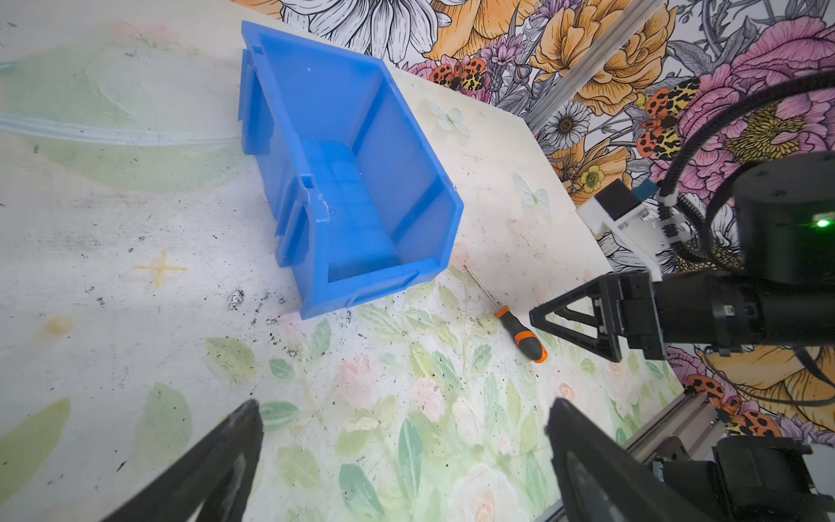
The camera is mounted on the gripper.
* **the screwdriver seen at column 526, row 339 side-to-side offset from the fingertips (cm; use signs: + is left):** -15.5
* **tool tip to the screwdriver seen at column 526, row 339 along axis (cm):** 22.5
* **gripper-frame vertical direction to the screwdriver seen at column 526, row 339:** down
